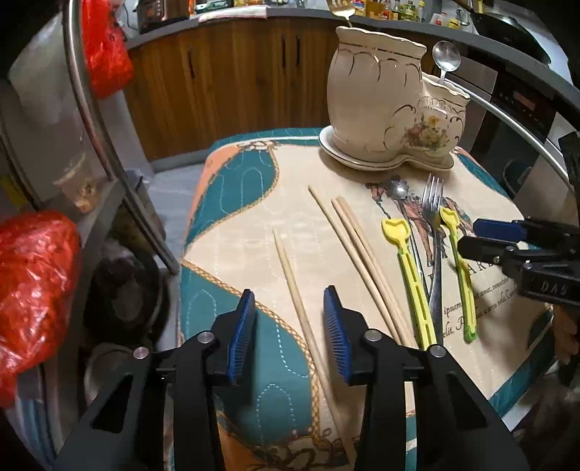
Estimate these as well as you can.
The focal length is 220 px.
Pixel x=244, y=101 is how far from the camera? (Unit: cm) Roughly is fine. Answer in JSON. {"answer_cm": 87}
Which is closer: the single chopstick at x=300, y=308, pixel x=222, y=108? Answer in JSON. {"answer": "single chopstick at x=300, y=308"}
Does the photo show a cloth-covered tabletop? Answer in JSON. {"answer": true}
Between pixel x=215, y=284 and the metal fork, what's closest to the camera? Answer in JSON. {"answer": "pixel x=215, y=284"}
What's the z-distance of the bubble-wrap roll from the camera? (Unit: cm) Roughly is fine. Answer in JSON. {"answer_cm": null}
